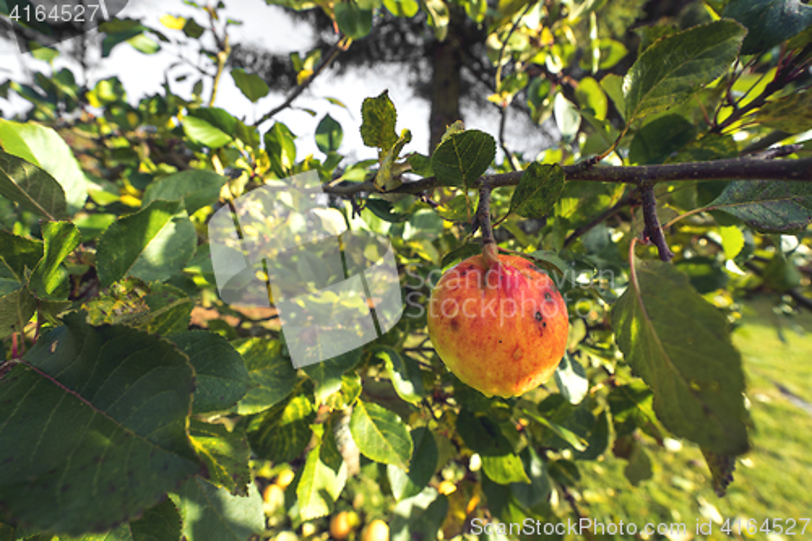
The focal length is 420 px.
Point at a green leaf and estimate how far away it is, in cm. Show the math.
Position in the image: (682, 358)
Endpoints: (635, 262), (733, 454)
Apparent size = √((733 - 635)² + (454 - 262)²) = 216 px
True size ≈ 8.3 cm
Distance from the camera = focal length × true size / apparent size = 420 × 8.3 / 216 = 16.1 cm
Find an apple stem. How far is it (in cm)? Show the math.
Position in the image: (486, 226)
Endpoints: (481, 182), (491, 267)
Apparent size = √((491 - 481)² + (267 - 182)²) = 86 px
True size ≈ 3.9 cm
Distance from the camera = focal length × true size / apparent size = 420 × 3.9 / 86 = 19.0 cm
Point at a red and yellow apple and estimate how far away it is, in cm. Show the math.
Position in the image: (499, 324)
Endpoints: (453, 267), (543, 380)
Apparent size = √((543 - 453)² + (380 - 267)²) = 144 px
True size ≈ 7.0 cm
Distance from the camera = focal length × true size / apparent size = 420 × 7.0 / 144 = 20.4 cm
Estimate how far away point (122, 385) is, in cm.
15.6
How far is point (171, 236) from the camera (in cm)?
24.6
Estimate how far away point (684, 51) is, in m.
0.18
